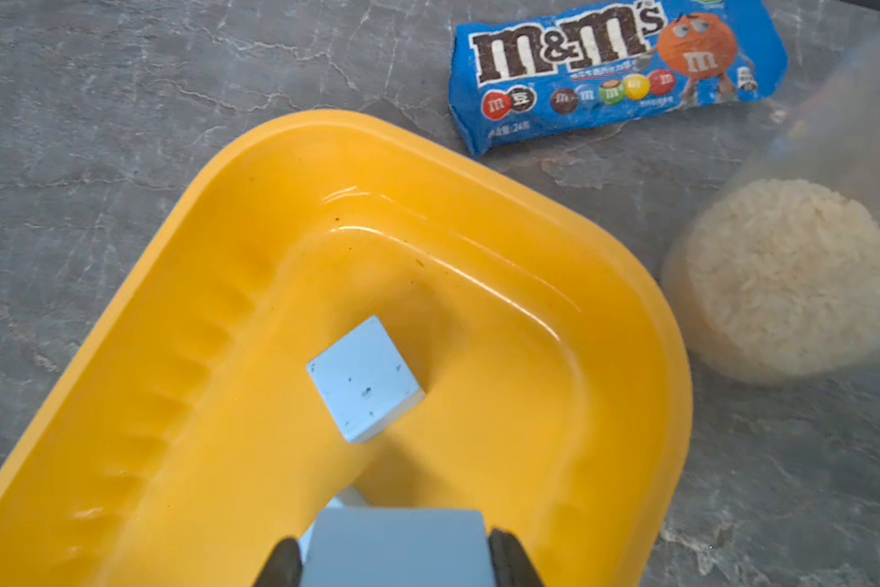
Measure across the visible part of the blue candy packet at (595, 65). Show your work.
Actual size ≈ 13.6 cm
Opposite edges: (450, 101), (772, 23)
Apparent size = √((772 - 450)² + (101 - 23)²) = 331 px
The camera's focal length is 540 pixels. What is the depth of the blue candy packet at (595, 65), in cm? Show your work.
Depth = focal length × actual size / apparent size = 540 × 13.6 / 331 = 22.2 cm
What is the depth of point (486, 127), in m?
0.229
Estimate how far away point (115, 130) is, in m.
0.274
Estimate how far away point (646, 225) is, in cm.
21.8
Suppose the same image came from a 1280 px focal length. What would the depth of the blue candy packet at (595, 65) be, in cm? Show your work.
Depth = focal length × actual size / apparent size = 1280 × 13.6 / 331 = 52.6 cm
